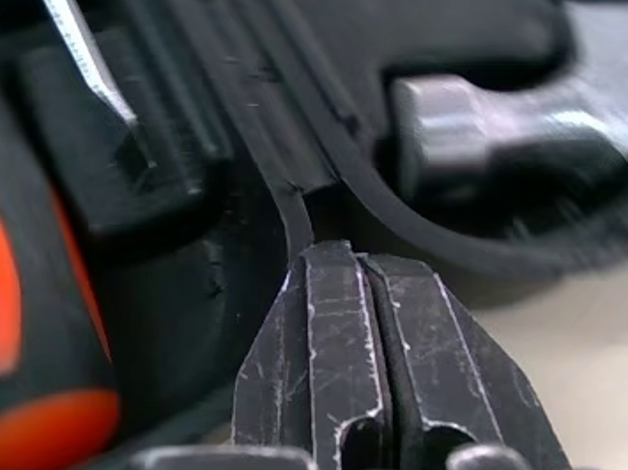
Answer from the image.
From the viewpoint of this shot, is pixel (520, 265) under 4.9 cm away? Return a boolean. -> false
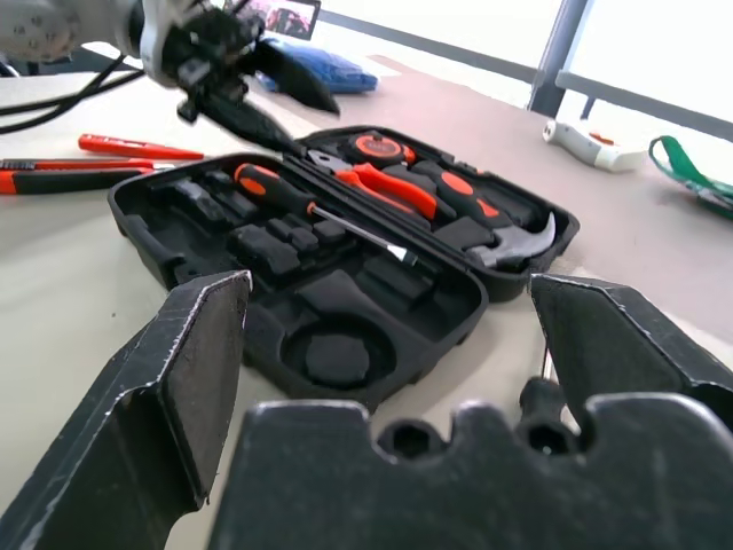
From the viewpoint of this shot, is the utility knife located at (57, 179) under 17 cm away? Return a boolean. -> false
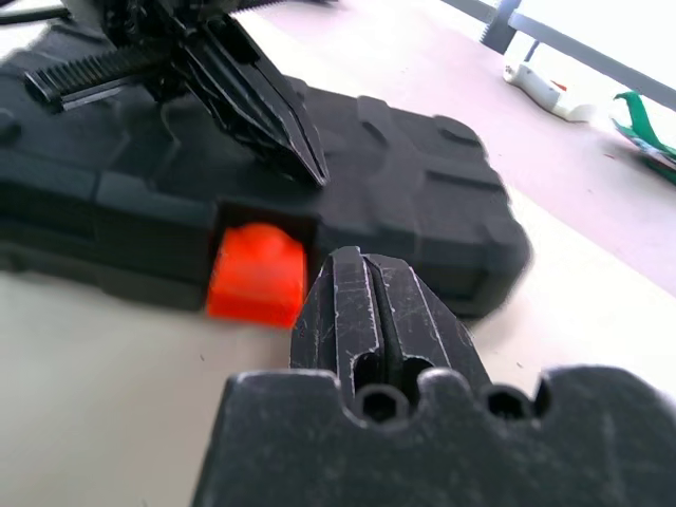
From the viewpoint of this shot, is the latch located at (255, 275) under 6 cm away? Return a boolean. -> false
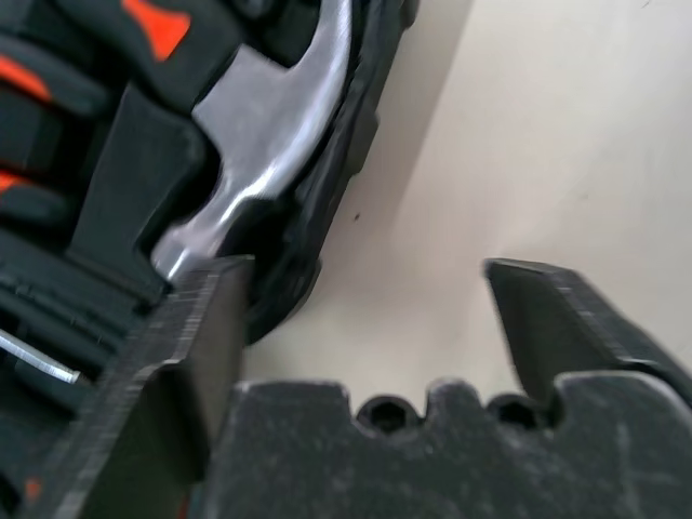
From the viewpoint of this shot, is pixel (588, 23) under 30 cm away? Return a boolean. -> true
